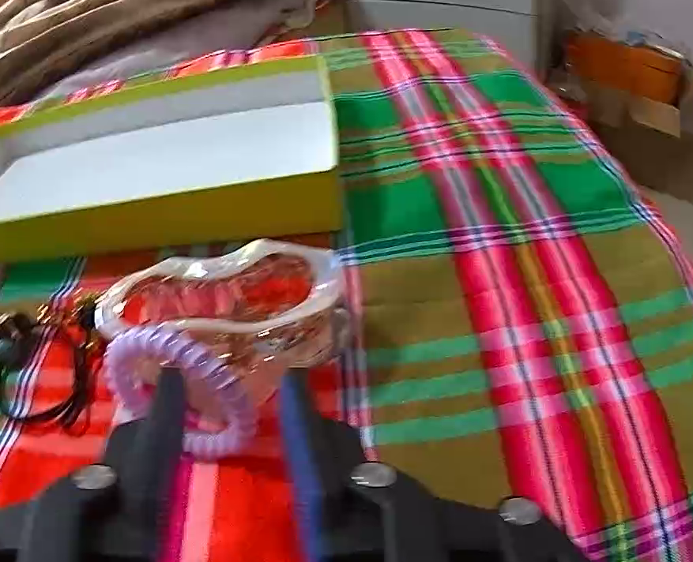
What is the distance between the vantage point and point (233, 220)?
0.22 meters

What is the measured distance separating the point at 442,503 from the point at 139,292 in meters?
0.13

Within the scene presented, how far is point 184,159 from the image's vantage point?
0.28m

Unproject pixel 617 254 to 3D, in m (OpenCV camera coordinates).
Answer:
(0.128, -0.011, 0.202)

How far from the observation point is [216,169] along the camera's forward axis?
27.3 cm

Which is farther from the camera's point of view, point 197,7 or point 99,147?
point 197,7

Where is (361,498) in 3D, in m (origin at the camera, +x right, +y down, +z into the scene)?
(0.004, 0.037, 0.077)

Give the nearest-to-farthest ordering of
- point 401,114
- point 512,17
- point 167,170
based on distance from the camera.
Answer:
point 167,170
point 401,114
point 512,17

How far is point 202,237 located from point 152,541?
17.8 centimetres

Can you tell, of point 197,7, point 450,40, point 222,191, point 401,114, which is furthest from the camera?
point 197,7

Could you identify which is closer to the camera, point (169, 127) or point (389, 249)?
point (389, 249)

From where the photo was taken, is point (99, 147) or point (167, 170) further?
point (99, 147)

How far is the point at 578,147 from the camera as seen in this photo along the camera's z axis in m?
0.26

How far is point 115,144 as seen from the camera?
0.31 metres

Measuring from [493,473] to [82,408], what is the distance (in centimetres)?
15.1

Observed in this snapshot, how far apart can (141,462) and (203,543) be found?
71 millimetres

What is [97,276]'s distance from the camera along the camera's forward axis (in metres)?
0.22

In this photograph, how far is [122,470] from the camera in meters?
0.07

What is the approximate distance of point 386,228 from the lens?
0.22 m

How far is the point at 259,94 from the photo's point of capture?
12.57 inches

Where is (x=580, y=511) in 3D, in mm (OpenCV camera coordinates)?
(78, 71, 129)

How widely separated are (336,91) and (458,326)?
0.22 m

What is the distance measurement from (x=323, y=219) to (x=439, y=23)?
77.1cm
